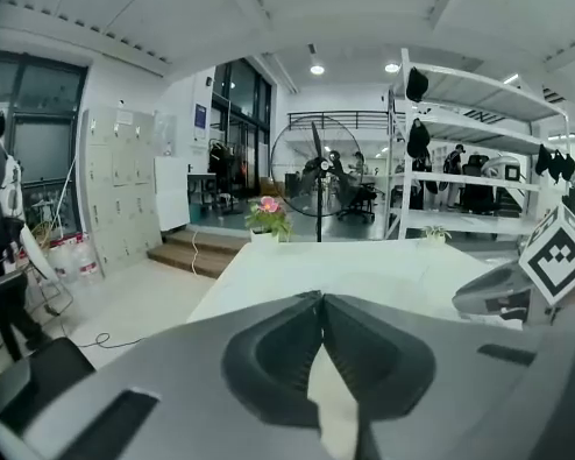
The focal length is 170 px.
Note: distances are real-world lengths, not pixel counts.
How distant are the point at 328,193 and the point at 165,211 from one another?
226.1cm

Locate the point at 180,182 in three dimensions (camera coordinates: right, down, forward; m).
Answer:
(-1.629, -0.677, 2.472)

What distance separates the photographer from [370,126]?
5527 millimetres

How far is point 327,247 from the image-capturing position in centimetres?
54.2

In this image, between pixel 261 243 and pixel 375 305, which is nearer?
pixel 375 305

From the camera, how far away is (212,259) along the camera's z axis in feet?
6.188

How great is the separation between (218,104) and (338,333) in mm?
4973

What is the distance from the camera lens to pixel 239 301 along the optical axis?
315 mm

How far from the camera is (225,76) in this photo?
11.601 feet

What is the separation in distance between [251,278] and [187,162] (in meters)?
3.356

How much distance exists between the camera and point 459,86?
2.400 ft

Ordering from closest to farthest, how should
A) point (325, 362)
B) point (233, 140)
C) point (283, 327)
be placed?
point (283, 327) < point (325, 362) < point (233, 140)

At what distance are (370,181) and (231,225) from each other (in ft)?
6.984

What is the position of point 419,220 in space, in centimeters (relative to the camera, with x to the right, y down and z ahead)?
(102.9, -5.3, 113.7)

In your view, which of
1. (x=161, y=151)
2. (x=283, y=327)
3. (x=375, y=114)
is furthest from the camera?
(x=375, y=114)

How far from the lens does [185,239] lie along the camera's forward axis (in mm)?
2237

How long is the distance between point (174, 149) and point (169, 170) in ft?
1.576

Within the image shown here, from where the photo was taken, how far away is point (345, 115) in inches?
226.21

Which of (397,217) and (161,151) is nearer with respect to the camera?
(397,217)

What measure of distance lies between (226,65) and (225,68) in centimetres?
9.4

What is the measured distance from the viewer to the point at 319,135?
118.2cm

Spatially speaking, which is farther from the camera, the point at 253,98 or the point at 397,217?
the point at 253,98

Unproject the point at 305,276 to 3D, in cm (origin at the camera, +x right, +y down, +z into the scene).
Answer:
(3.8, 10.5, 38.9)
